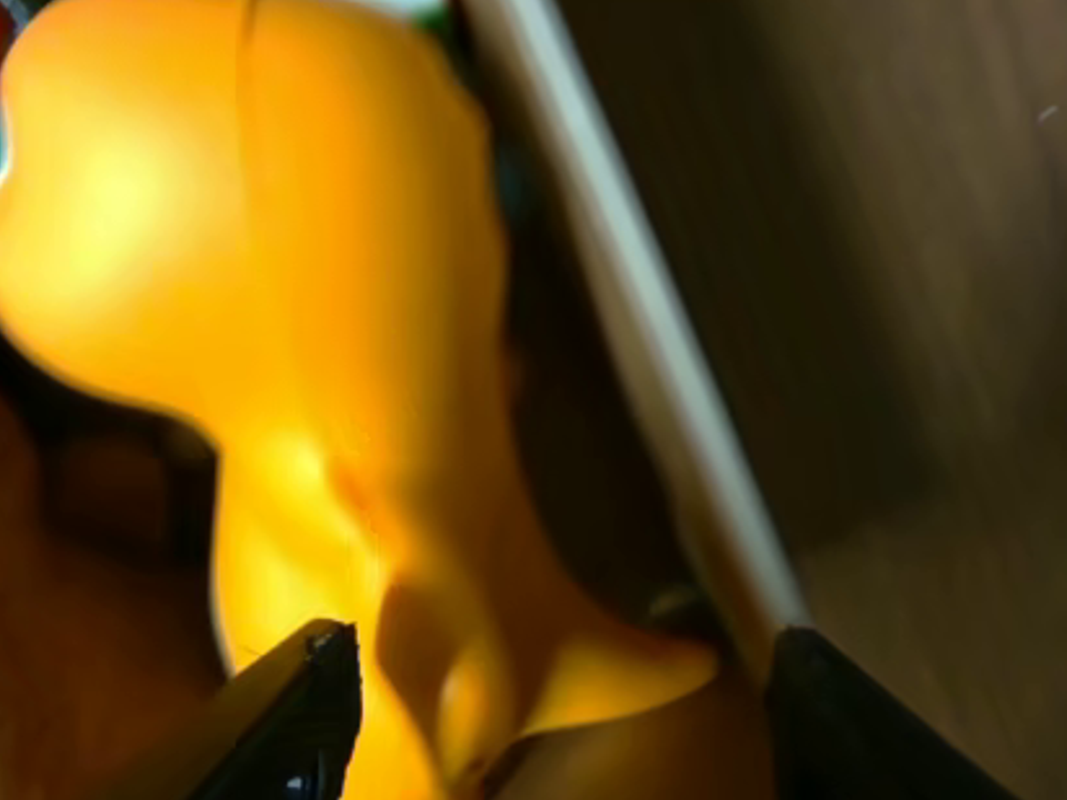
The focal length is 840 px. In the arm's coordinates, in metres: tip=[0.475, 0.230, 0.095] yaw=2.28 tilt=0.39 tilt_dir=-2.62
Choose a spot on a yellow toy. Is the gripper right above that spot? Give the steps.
Yellow toy: at (242, 239)
Going straight down, the gripper lands at: (527, 514)
Error right in the image ≈ -0.037 m
Error up in the image ≈ 0.052 m
Image right, in the arm's axes = (cos(yaw), sin(yaw)) = (cos(2.28), sin(2.28)) = (-0.651, 0.759)
Image up, in the arm's axes = (-sin(yaw), cos(yaw)) = (-0.759, -0.651)
Move = error right · image right + error up · image up = -0.037 · (-0.651, 0.759) + 0.052 · (-0.759, -0.651) = (-0.015, -0.062) m
New position = tip + move = (0.475, 0.230) + (-0.015, -0.062) = (0.460, 0.168) m
Distance to move = √((-0.015)² + (-0.062)²) = 0.064 m
Lined up (within 0.02 m)? 0.064 ≥ 0.02, so no
